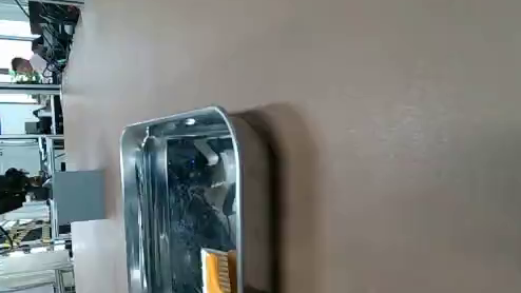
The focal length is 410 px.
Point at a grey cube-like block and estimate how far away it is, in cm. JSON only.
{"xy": [78, 191], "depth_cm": 72.0}
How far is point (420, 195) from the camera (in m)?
0.115
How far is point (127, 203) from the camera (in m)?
0.406
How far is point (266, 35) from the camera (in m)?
0.186
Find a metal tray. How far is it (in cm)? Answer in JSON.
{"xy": [193, 164], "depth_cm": 28.5}
